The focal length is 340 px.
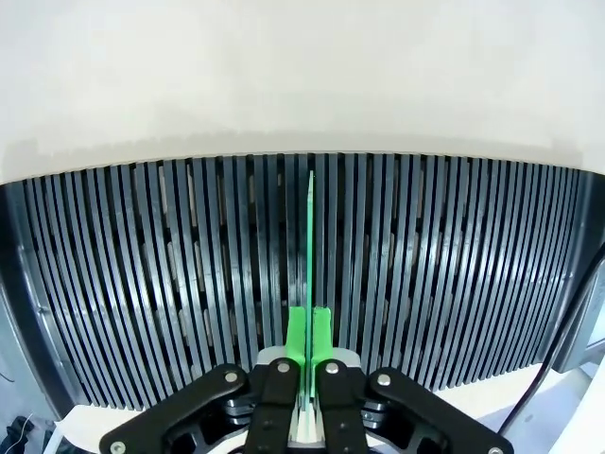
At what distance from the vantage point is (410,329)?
0.705 ft

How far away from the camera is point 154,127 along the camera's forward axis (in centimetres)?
18.1

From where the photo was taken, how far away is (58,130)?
0.172 metres

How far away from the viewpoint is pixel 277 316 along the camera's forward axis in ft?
0.658

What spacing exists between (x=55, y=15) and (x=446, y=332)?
0.352 m

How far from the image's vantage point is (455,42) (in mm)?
180

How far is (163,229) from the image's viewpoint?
0.176 meters

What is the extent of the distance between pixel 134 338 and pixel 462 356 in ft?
0.772

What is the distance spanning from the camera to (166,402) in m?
0.086

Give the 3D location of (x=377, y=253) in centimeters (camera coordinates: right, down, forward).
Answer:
(4.4, 1.0, 19.5)

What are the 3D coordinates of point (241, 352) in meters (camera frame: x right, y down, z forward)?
(-0.039, 0.074, 0.206)

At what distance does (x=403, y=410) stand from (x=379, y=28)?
198mm

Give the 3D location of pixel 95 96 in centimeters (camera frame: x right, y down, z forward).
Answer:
(-12.7, -8.6, 16.9)

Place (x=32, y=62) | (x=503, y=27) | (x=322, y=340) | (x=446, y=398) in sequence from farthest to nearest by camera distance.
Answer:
(x=446, y=398)
(x=503, y=27)
(x=32, y=62)
(x=322, y=340)

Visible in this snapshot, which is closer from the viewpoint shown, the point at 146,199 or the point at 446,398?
the point at 146,199

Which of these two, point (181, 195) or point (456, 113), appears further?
point (456, 113)

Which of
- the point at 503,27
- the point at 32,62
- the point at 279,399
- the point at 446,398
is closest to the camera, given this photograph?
the point at 279,399

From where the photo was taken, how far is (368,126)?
0.194 meters

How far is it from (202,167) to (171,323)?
0.096 meters

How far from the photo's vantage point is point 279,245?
189 millimetres

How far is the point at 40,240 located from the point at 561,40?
0.410 m

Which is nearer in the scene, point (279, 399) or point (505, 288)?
point (279, 399)

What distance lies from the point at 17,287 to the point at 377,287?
9.28 inches
